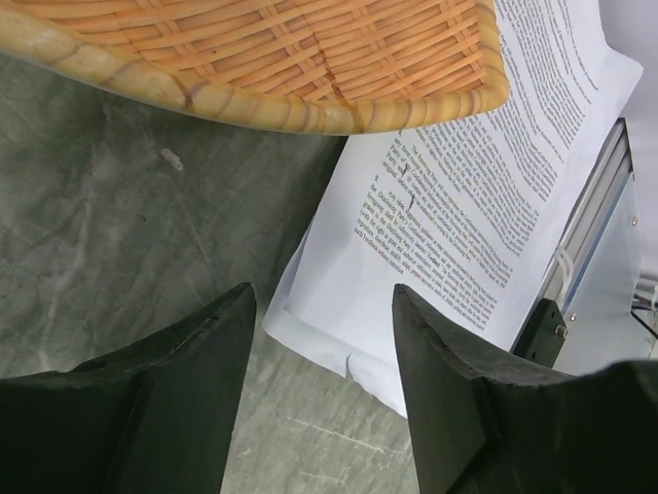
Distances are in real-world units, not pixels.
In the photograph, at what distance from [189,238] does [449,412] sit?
0.102 m

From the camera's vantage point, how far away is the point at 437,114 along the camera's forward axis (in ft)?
0.493

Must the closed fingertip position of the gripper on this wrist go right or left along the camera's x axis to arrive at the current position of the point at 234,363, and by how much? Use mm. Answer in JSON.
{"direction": "left", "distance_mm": 25}

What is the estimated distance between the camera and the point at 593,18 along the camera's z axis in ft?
0.966

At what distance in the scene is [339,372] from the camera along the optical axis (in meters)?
0.202

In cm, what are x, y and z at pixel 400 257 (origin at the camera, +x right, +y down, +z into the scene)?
(3.3, 0.7, 21.4)

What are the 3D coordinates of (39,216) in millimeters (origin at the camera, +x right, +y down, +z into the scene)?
(-83, -8, 111)

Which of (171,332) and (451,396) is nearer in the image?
(451,396)

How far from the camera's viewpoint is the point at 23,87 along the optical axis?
0.103 m

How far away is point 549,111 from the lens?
28.7 cm

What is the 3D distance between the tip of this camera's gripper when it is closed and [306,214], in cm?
3.8

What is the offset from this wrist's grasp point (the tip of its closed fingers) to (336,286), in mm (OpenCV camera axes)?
(5, 1, 39)

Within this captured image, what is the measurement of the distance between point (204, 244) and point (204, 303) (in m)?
0.022

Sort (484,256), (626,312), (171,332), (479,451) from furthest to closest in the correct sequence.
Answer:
1. (626,312)
2. (484,256)
3. (171,332)
4. (479,451)

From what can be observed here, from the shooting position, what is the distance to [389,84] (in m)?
0.146

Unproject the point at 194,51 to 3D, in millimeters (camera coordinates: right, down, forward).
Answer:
(-36, -49, 103)

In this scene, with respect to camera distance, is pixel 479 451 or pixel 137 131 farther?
pixel 137 131

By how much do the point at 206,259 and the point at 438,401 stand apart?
96 mm

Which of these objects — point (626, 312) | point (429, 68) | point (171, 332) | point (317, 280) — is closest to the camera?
point (171, 332)

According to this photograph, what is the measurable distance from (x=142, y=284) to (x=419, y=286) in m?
0.148

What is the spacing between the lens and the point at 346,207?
0.182 metres

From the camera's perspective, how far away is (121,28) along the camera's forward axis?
8.8 centimetres

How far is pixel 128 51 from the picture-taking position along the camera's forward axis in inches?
3.34

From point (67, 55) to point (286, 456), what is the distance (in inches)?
7.11

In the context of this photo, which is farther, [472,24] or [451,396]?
[472,24]

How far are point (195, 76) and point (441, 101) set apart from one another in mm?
93

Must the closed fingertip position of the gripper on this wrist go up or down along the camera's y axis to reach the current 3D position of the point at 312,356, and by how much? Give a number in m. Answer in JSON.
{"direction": "down", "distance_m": 0.033}
